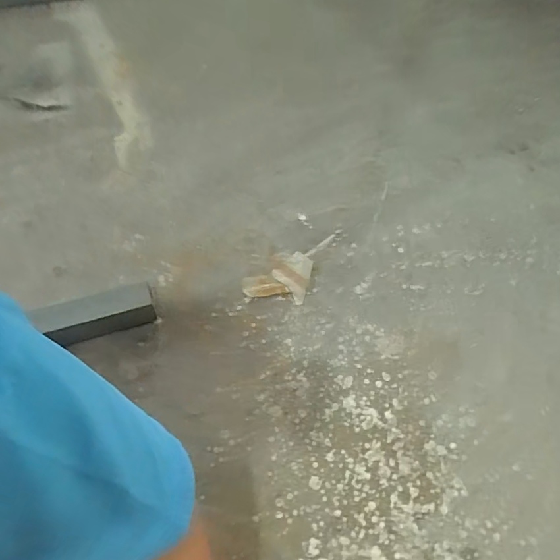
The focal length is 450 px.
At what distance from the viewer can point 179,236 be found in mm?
910

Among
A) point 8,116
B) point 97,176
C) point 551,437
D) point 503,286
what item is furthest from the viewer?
point 8,116

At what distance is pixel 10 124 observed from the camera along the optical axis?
3.764 ft

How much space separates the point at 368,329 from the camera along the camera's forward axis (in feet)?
2.586

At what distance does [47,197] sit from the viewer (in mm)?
1009

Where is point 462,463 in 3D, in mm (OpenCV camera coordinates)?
(266, 268, 662)

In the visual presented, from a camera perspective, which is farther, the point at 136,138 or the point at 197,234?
the point at 136,138

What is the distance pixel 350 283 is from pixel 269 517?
1.357ft

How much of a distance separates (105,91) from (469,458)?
123.9 centimetres

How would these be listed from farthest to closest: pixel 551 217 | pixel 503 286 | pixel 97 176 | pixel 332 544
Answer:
1. pixel 97 176
2. pixel 551 217
3. pixel 503 286
4. pixel 332 544

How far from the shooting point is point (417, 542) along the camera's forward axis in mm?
604

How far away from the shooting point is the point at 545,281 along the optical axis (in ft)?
2.780

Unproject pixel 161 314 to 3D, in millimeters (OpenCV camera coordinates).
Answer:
(-207, 60, 788)

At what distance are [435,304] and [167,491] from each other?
0.642 metres

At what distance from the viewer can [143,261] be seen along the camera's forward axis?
86.4 cm

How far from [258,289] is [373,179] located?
40.2cm

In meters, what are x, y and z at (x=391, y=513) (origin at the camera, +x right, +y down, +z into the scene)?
(0.152, 0.320, 0.622)

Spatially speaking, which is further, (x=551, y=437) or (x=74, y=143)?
(x=74, y=143)

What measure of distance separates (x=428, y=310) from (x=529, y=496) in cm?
31.5

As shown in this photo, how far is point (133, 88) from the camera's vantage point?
127.0 centimetres

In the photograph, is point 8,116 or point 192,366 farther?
point 8,116

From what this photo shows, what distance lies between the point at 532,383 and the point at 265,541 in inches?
18.90

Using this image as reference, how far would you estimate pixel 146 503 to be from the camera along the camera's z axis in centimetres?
26.8
